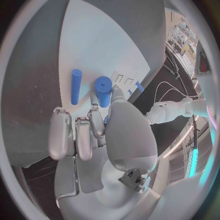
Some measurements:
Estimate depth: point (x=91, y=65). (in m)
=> 0.09 meters
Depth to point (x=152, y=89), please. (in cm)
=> 61 centimeters
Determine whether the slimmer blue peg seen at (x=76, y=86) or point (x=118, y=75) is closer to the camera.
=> The slimmer blue peg seen at (x=76, y=86)
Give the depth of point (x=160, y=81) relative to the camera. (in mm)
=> 523 millimeters
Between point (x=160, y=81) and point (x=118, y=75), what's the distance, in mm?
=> 721 millimeters
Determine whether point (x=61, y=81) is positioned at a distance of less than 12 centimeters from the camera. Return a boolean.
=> True
